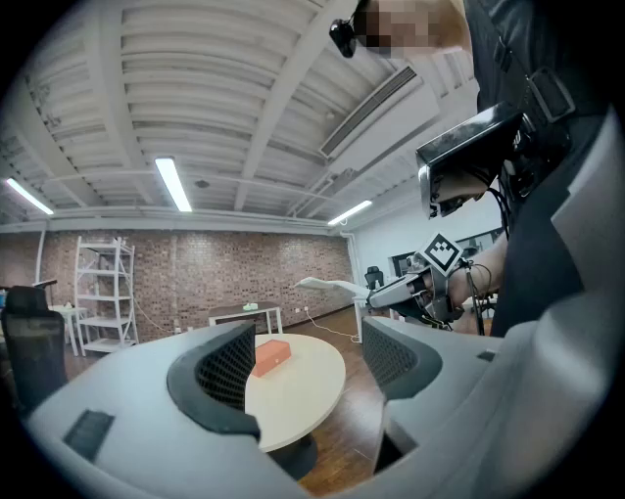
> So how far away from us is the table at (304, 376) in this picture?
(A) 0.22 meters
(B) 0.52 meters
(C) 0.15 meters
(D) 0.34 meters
B
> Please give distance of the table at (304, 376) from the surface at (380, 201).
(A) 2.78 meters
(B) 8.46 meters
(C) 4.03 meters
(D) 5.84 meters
C
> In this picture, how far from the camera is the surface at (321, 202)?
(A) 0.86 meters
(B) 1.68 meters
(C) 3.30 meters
C
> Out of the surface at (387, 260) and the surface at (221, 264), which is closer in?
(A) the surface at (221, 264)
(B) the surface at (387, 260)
A
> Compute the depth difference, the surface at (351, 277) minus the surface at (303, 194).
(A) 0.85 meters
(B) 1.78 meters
B
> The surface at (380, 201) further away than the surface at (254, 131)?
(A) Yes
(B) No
A
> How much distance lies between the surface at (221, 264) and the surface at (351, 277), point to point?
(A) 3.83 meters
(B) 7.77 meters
A
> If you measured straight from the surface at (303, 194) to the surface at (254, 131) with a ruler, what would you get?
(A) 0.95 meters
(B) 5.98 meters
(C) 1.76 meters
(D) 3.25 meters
C
